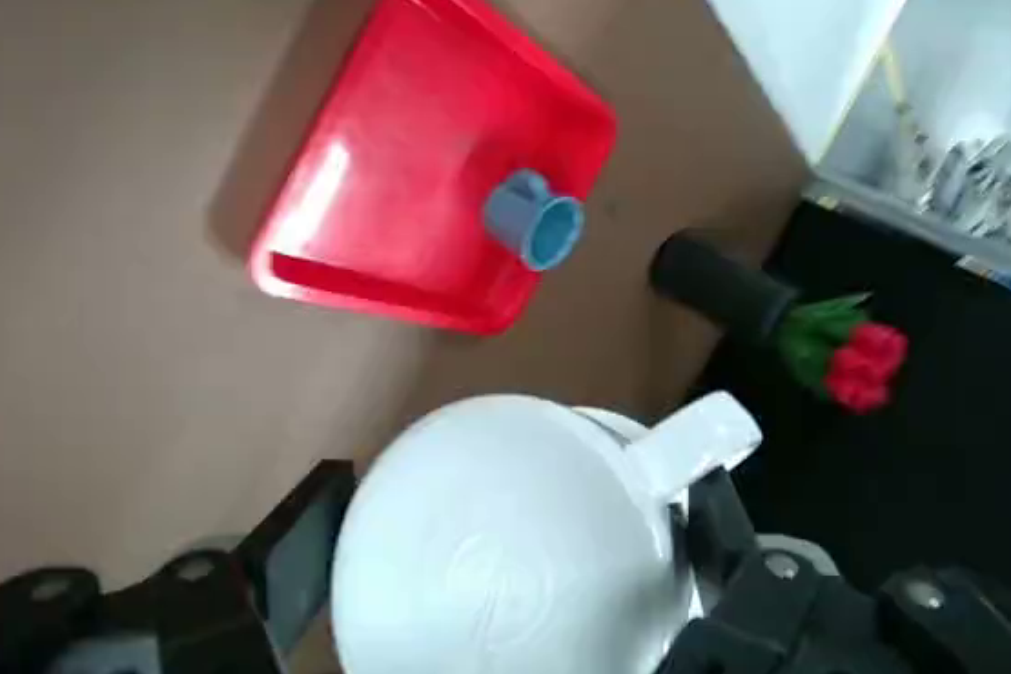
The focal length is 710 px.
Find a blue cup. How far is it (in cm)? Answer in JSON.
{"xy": [531, 221], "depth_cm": 63.5}
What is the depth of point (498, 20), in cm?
55.2
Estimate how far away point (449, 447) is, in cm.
13.2
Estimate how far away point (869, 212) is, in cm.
125.4
